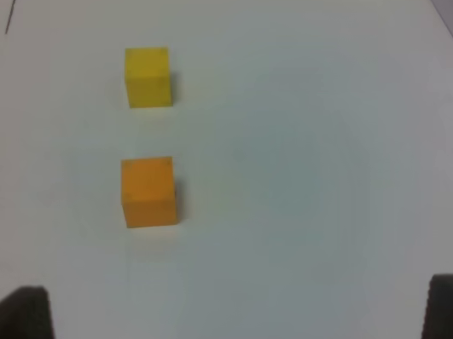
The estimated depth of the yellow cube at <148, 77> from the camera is 18 inches.
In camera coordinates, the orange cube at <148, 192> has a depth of 15 inches.
